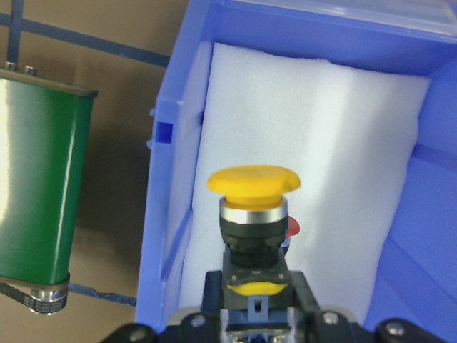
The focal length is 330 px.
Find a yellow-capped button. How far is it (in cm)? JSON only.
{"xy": [250, 187], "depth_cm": 13.6}
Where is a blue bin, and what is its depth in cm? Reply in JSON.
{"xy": [416, 280], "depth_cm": 24.9}
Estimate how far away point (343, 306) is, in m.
0.307
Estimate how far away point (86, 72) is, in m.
0.289
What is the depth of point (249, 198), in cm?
13.8
